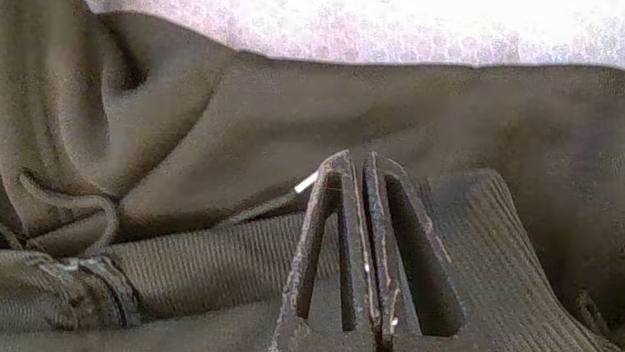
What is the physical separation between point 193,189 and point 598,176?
0.160 meters

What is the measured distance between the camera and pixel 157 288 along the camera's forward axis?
0.715 feet

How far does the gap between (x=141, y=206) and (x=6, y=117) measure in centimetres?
6.7

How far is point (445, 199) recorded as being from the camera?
149 mm

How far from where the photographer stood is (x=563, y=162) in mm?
206

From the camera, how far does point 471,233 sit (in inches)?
5.50

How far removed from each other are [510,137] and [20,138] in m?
0.202

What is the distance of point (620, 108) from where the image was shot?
0.658ft

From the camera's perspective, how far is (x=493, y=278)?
0.438 feet

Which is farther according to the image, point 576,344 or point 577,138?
point 577,138

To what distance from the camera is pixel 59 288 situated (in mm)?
222

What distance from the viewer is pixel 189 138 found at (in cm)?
20.9

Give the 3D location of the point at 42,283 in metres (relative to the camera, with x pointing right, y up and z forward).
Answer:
(-0.117, -0.047, 0.226)

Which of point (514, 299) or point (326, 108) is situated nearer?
point (514, 299)

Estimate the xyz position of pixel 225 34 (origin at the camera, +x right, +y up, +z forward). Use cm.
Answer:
(-4.2, 6.8, 25.2)

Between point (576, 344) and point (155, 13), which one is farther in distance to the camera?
point (155, 13)

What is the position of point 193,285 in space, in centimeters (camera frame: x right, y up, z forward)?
(-4.9, -4.5, 21.6)

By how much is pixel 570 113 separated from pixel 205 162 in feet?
0.477

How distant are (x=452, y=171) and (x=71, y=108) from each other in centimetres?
15.9

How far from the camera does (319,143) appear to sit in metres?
0.218

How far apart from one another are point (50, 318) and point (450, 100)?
19.6 centimetres
